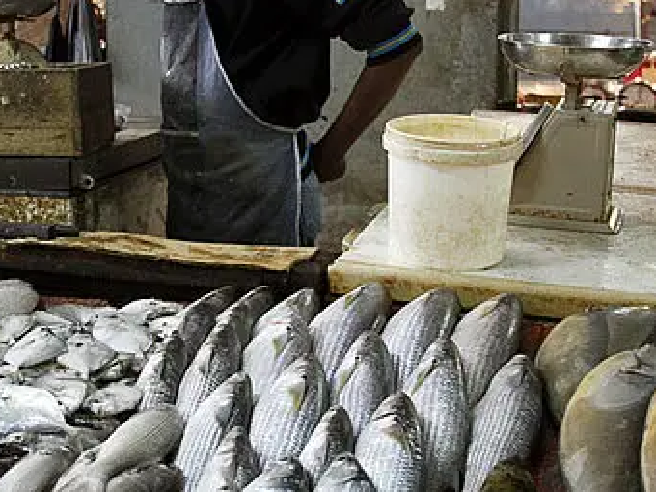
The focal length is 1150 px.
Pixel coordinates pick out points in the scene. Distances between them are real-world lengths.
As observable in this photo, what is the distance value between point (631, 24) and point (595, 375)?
14.9 m

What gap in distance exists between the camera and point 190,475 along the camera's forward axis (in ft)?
6.98

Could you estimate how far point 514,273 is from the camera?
286 centimetres

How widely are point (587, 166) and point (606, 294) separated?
66 centimetres

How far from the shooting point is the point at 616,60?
123 inches

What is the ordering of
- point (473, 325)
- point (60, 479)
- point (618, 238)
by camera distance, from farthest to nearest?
point (618, 238) → point (473, 325) → point (60, 479)

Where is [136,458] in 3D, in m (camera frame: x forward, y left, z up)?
(2.12, 0.35, -0.39)

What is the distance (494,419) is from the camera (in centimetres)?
220

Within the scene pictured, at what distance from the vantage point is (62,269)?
3098mm

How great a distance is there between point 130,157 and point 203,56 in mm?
650

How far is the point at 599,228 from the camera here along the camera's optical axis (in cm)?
327

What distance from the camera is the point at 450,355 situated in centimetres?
234

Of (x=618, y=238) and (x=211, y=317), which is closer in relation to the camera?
(x=211, y=317)

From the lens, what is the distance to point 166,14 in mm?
3996

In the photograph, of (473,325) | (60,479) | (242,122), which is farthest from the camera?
(242,122)

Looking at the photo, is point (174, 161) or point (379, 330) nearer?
point (379, 330)

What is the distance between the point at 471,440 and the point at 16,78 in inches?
90.3

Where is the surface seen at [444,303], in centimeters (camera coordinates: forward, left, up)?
(261, -26, -13)

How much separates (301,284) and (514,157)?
0.62 m

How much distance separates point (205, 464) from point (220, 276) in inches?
35.7

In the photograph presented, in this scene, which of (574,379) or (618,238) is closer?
(574,379)

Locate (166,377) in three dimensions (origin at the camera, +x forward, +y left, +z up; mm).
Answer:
(2406, 338, -275)

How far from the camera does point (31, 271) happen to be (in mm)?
3135
